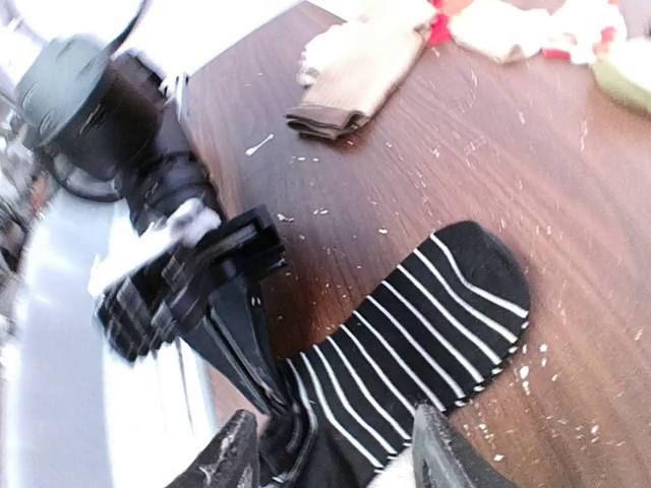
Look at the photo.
Input: tool tip to the striped sock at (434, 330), distance please
In metres, please. Number only.
Output: 0.095
